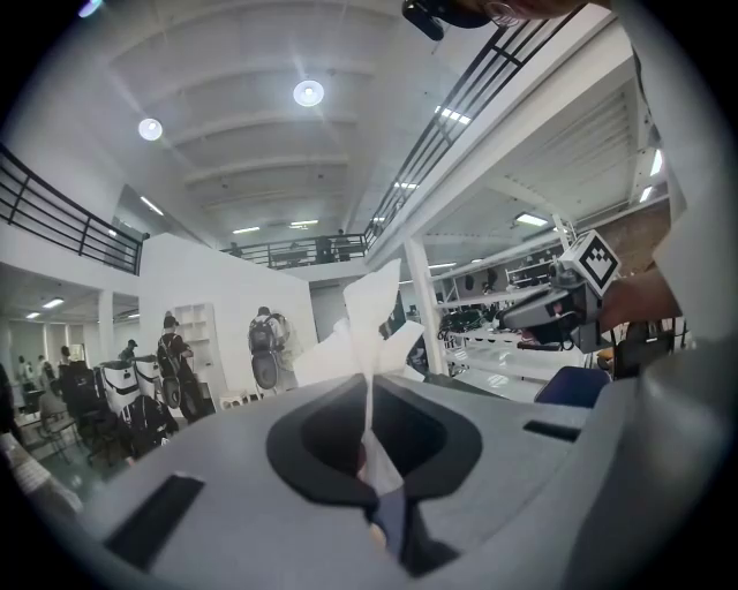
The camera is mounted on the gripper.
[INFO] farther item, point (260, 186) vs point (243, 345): point (260, 186)
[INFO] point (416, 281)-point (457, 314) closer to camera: point (457, 314)
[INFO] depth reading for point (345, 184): 5.96 m
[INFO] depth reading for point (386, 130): 3.33 m
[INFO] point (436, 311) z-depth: 2.77 m
